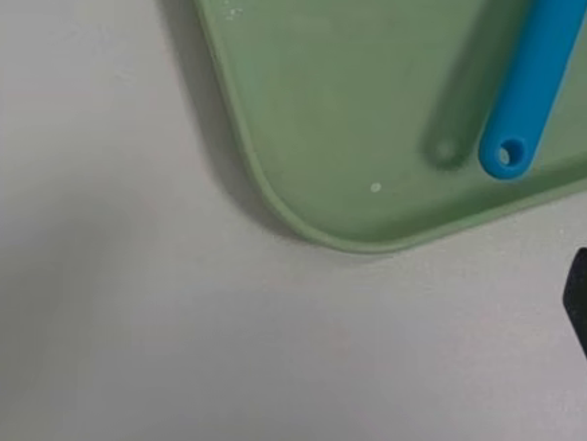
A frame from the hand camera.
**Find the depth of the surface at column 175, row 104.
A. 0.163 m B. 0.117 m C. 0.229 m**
C

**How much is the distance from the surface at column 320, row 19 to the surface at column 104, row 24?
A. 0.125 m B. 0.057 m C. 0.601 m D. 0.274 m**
B

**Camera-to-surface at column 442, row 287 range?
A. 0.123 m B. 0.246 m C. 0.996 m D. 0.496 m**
B

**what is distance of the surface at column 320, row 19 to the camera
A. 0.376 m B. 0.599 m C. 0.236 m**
C

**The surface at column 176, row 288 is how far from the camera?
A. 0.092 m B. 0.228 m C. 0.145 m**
B

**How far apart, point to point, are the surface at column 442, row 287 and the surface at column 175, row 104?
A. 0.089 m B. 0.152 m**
A

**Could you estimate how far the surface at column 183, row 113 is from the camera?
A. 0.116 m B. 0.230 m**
B

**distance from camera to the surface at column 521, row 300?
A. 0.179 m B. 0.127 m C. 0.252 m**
C

